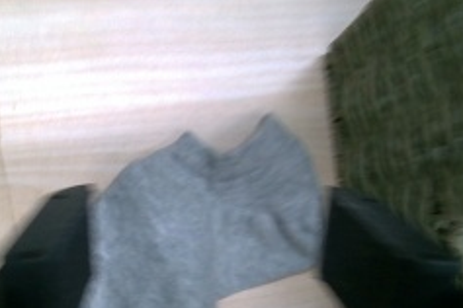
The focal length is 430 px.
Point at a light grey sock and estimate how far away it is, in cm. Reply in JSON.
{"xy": [206, 223], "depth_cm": 19.3}
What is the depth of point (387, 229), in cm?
8.3
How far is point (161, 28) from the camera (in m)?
0.20
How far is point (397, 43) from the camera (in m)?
0.15
